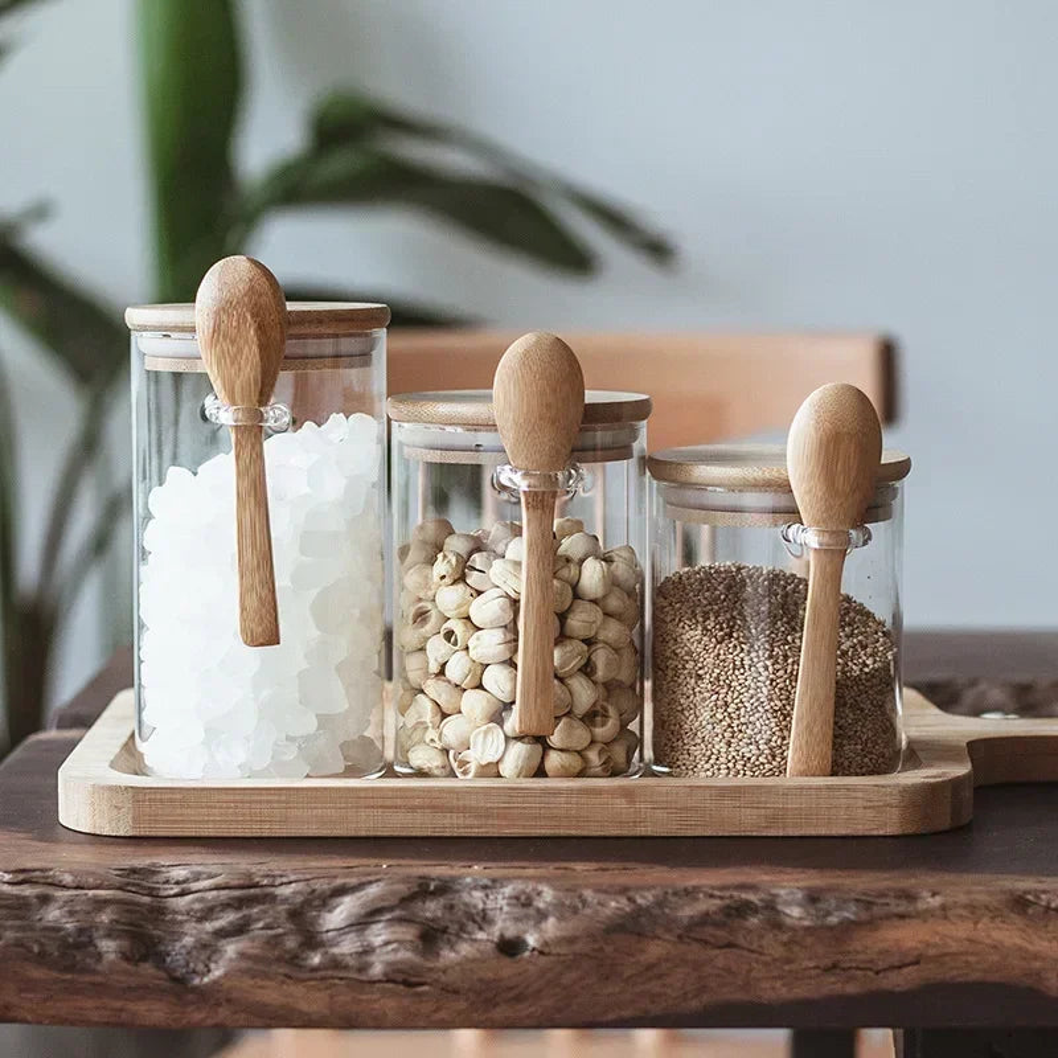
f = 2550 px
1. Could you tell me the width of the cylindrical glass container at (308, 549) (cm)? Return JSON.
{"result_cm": 6.3}
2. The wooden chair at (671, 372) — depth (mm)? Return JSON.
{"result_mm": 1174}
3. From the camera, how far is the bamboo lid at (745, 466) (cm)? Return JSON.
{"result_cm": 65.9}
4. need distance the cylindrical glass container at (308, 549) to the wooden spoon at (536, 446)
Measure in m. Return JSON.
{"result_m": 0.070}
